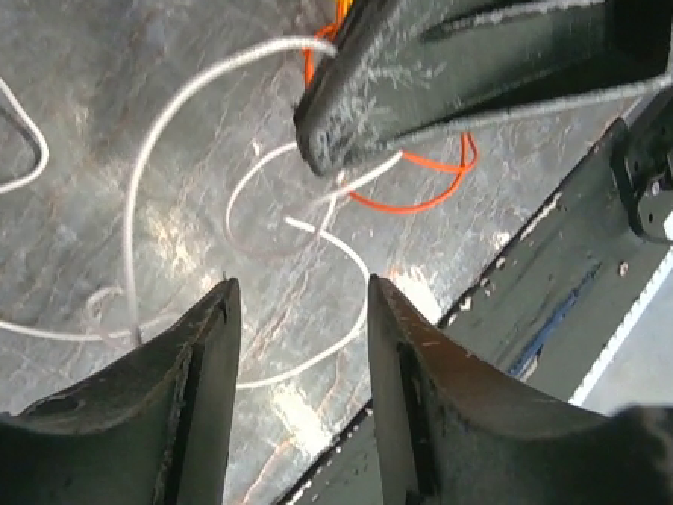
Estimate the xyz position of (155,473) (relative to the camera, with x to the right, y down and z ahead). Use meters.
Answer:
(-0.022, 0.026, 0.071)

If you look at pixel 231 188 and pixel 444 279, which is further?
pixel 444 279

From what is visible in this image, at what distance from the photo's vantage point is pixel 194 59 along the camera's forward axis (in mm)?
197

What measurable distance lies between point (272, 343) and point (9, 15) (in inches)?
5.62

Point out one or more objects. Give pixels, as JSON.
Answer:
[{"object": "white cable", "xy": [132, 203]}]

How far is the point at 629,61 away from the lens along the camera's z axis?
0.430 ft

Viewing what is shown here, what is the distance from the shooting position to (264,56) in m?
0.214

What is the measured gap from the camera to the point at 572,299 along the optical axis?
1.166 feet

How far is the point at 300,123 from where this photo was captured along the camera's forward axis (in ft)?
0.420

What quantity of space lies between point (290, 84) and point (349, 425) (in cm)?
14.7

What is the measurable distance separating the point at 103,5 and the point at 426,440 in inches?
6.48

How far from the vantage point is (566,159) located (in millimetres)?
340

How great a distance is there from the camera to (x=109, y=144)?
184mm

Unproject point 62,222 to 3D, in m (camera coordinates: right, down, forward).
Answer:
(-0.084, -0.009, 0.179)

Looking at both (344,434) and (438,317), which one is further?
(438,317)

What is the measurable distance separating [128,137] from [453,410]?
0.151 m

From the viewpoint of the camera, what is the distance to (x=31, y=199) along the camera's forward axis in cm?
17.2

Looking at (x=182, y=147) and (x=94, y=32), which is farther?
(x=182, y=147)
